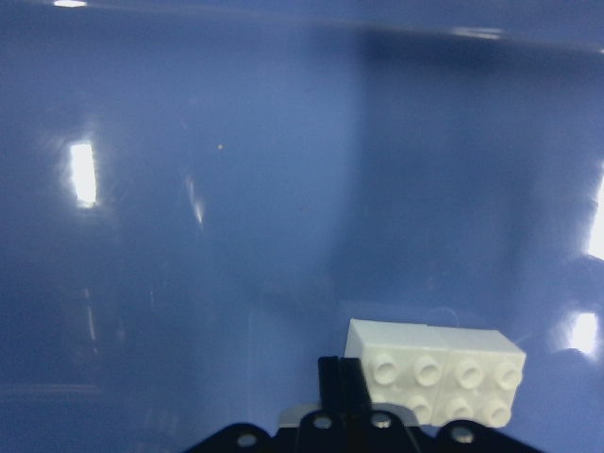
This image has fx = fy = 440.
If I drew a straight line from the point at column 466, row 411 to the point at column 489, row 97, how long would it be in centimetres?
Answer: About 12 cm.
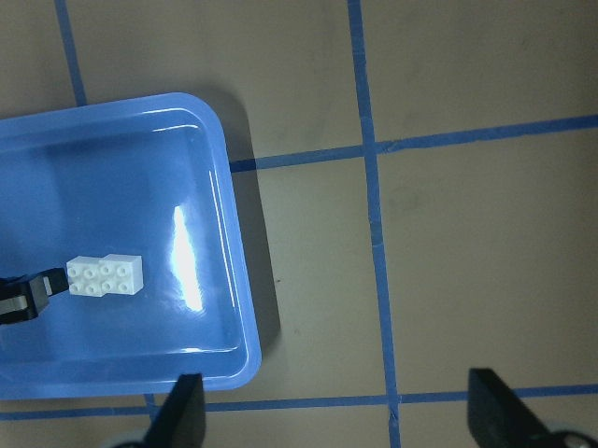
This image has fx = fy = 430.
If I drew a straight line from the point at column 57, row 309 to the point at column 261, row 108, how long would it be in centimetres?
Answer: About 29 cm.
